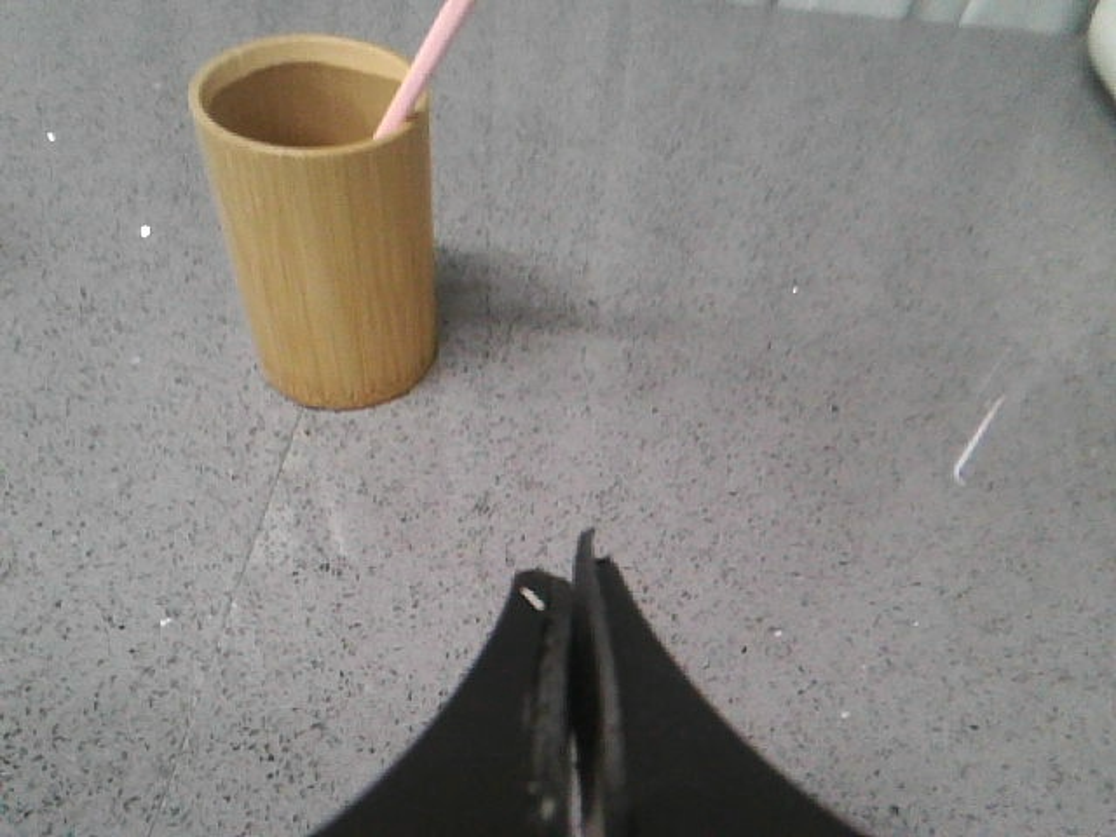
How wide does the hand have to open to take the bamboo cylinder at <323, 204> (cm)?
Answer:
7.8cm
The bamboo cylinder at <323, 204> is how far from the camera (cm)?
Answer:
29.4cm
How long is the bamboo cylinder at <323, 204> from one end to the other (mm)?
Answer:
148mm
